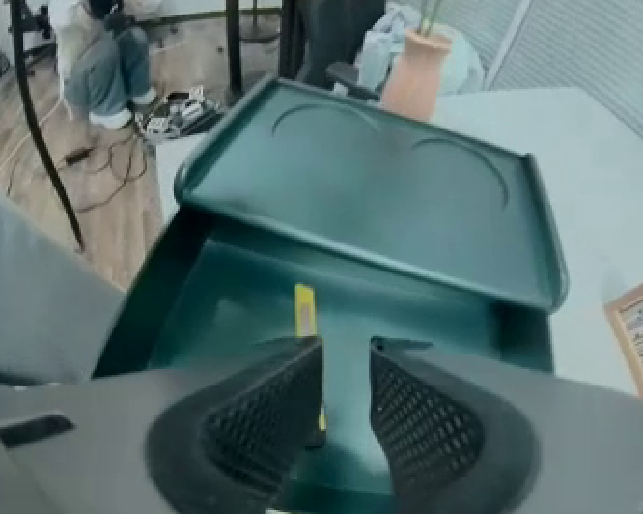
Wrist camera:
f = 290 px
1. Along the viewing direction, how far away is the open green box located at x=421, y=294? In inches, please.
Maybe 8.5 in.
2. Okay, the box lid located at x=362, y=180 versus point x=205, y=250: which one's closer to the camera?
The box lid located at x=362, y=180, by the look of it.
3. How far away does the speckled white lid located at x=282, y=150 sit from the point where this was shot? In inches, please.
I can't find the speckled white lid in this picture.
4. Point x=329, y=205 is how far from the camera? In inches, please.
It's 6.8 in away.
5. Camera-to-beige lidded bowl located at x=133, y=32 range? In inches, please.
I can't see the beige lidded bowl here.
